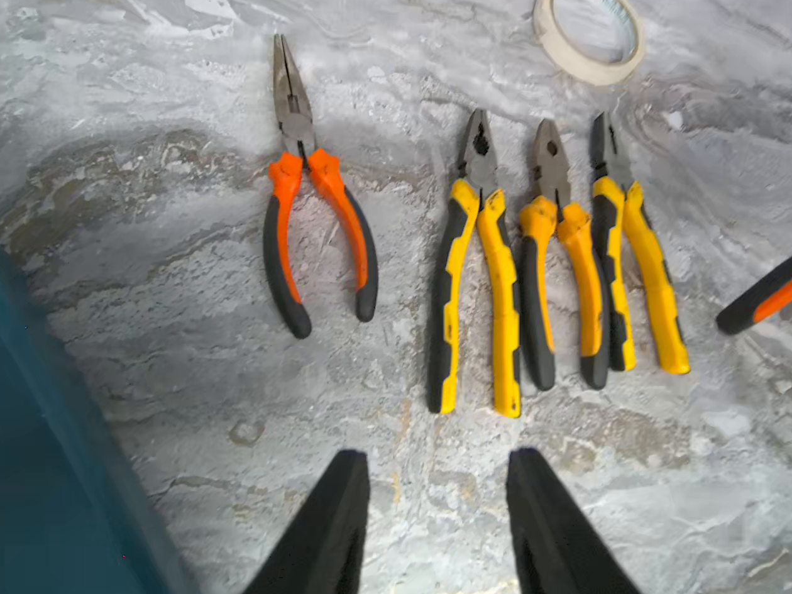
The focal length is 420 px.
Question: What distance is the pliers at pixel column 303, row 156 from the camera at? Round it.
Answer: about 9 in

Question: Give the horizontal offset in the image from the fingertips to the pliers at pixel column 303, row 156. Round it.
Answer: left: 3 in

